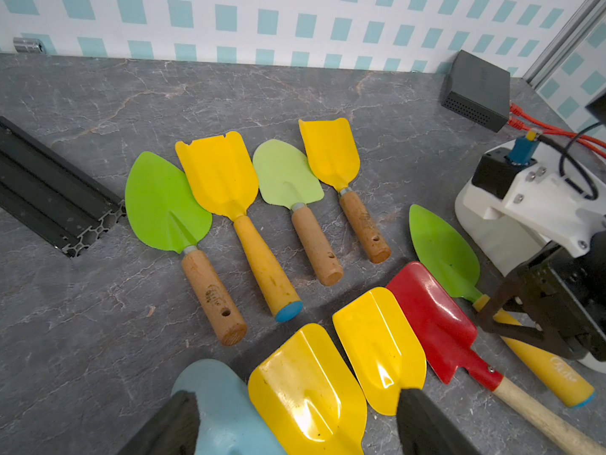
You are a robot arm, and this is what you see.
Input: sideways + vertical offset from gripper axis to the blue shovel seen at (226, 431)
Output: left: 46 mm; down: 107 mm
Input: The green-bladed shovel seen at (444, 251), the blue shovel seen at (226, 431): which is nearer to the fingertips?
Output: blue shovel
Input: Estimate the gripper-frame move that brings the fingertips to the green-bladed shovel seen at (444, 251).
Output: right: 169 mm; down: 61 mm; forward: 219 mm
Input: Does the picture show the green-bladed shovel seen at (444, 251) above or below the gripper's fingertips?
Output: above
